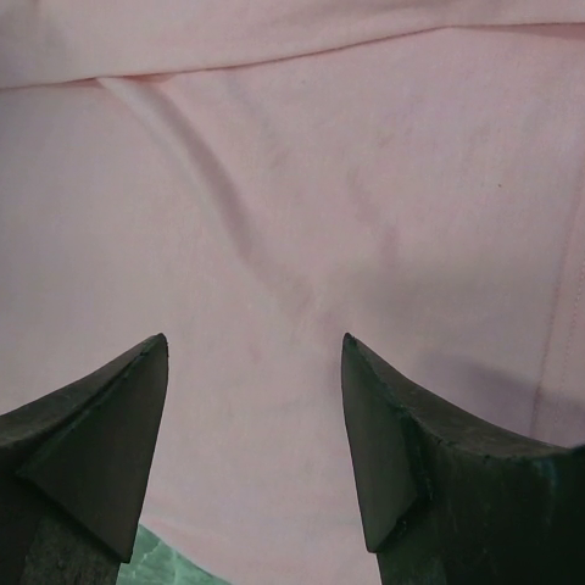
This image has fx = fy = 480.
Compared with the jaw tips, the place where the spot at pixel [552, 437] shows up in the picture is lower.
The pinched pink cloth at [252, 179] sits 10.4 cm from the gripper's fingertips.
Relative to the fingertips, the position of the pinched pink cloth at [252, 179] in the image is higher.
